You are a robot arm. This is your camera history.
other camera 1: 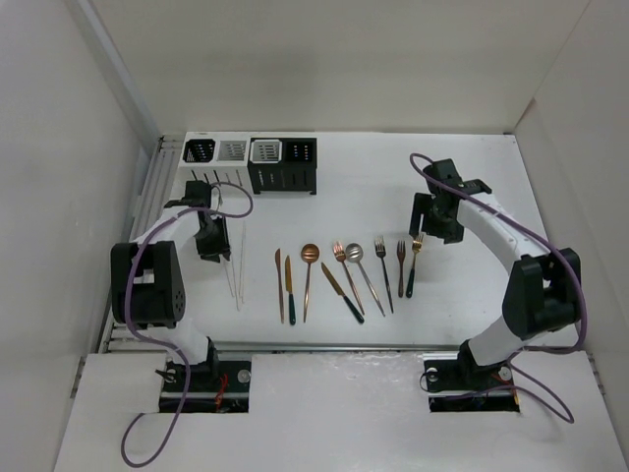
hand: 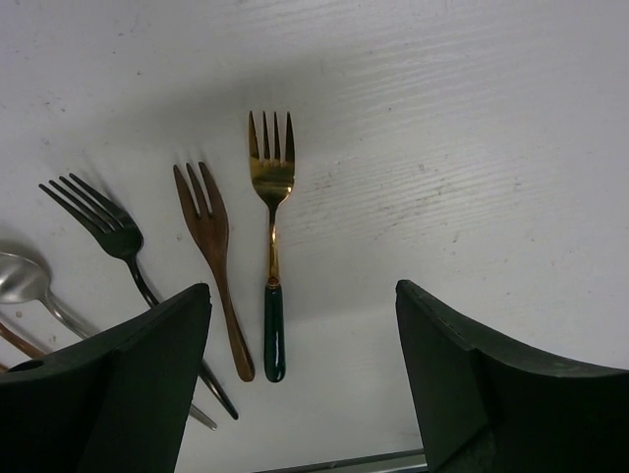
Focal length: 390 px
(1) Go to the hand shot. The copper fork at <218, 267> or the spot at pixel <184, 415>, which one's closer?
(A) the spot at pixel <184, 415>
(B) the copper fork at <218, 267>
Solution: (A)
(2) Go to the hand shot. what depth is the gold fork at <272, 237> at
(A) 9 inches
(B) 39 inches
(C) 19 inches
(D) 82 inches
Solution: (A)
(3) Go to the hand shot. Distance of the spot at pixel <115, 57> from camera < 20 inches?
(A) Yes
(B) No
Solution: (A)
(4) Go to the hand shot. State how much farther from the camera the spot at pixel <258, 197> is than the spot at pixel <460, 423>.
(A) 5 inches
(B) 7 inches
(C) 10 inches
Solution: (A)
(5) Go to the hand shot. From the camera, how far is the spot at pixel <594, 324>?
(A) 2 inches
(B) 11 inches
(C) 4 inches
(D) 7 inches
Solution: (B)
